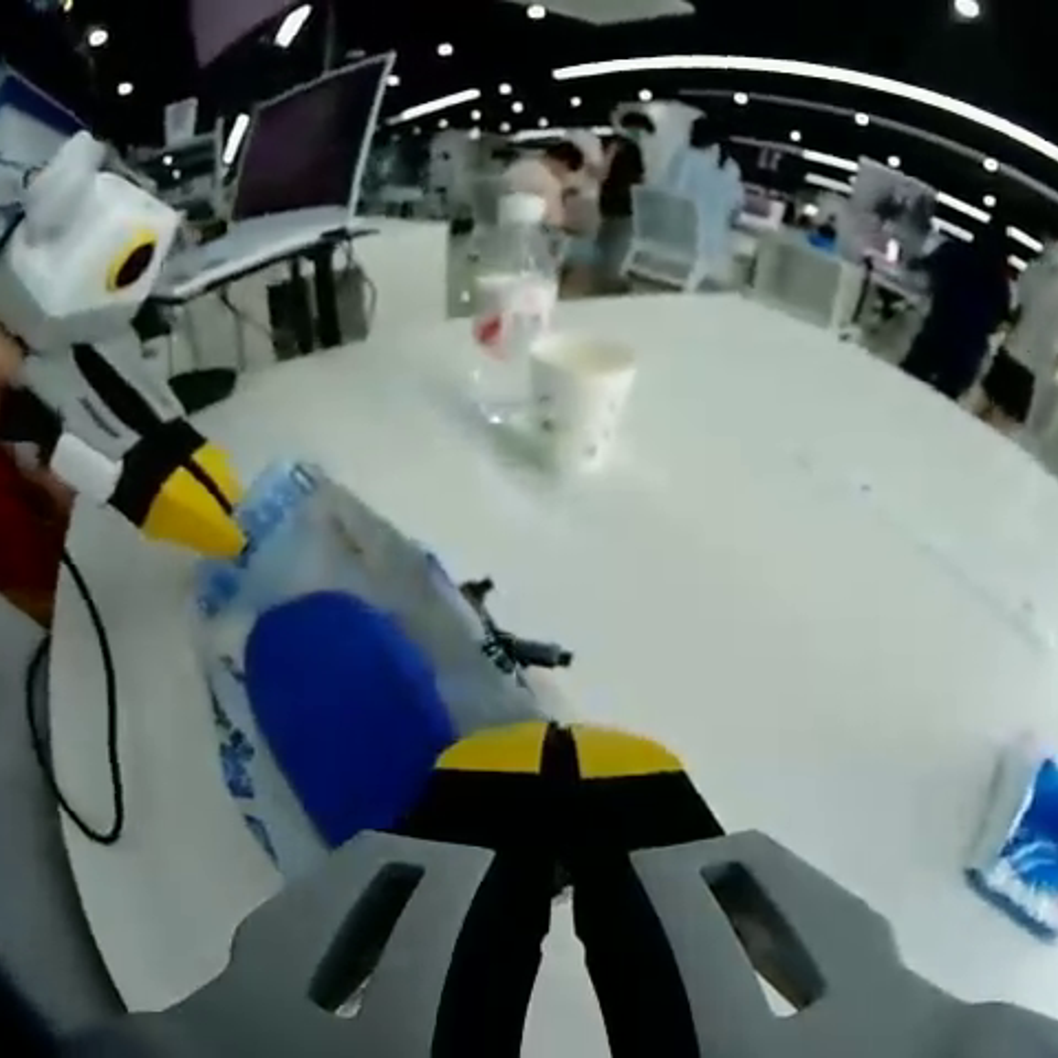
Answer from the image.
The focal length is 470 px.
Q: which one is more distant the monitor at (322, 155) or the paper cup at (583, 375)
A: the monitor
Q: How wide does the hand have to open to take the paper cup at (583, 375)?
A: ~56 mm
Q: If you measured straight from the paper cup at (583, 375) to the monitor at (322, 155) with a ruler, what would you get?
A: ~515 mm
